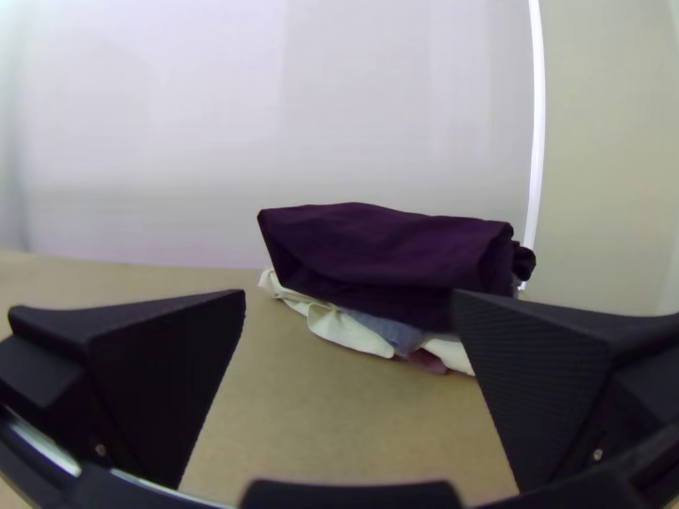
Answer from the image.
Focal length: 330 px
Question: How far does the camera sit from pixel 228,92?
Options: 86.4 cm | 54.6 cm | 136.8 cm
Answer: 54.6 cm

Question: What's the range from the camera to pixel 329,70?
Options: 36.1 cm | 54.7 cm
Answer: 54.7 cm

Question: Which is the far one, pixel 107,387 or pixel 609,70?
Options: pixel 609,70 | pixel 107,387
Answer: pixel 609,70

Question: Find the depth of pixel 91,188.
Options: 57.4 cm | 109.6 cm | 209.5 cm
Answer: 57.4 cm

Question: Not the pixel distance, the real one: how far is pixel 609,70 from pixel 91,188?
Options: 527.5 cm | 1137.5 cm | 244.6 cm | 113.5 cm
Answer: 113.5 cm

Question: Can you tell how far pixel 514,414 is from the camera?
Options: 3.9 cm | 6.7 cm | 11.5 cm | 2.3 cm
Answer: 6.7 cm

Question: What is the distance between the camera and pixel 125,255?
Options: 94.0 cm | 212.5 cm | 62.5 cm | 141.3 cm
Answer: 62.5 cm

